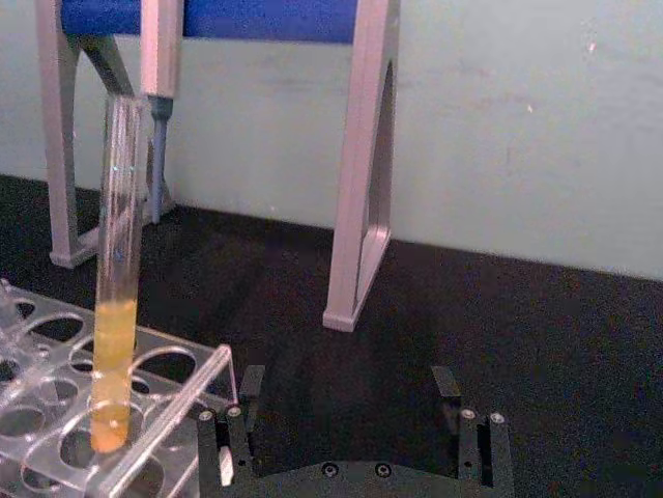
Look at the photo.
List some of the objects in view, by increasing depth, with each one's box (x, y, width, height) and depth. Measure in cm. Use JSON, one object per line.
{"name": "test tube with yellow liquid", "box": [91, 94, 56, 359], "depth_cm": 16.9}
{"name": "pipette", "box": [140, 0, 43, 224], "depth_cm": 28.5}
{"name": "pipette stand", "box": [35, 0, 365, 332], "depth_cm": 34.0}

